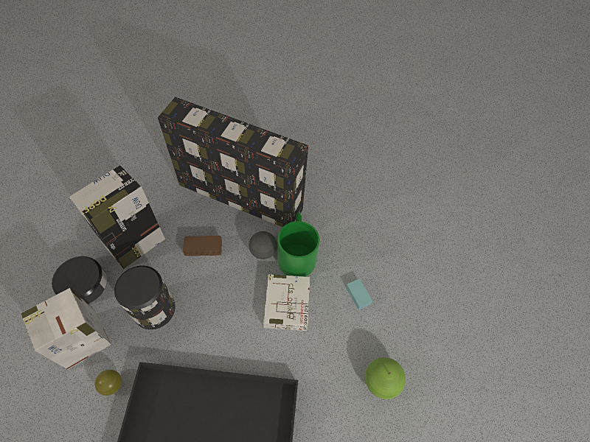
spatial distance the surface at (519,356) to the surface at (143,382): 63.7 cm
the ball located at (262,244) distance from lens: 80.9 cm
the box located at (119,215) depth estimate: 72.3 cm
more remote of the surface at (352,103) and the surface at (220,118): the surface at (352,103)
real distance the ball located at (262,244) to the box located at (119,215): 24.8 cm
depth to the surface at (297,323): 75.8 cm
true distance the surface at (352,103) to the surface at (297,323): 57.1 cm
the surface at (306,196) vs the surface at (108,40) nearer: the surface at (306,196)
